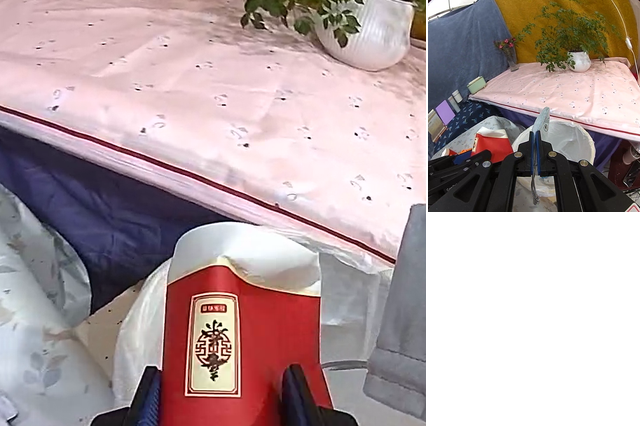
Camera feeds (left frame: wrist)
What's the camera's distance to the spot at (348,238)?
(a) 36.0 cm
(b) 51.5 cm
(a)
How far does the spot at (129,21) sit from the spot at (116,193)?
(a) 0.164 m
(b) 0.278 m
(b)
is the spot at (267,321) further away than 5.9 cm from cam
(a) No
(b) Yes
(b)
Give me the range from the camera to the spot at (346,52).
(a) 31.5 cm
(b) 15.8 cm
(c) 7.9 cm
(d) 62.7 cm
(d)
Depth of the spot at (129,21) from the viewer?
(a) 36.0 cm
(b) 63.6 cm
(b)
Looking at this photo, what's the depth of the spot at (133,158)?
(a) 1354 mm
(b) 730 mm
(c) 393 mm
(c)
